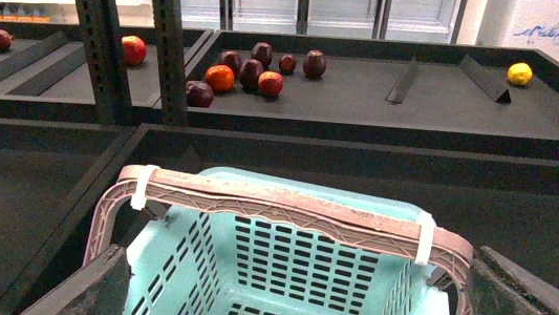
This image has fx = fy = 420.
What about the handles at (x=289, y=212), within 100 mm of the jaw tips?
No.
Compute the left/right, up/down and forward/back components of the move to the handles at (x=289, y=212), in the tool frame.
Right 14 mm, down 103 mm, forward 161 mm.
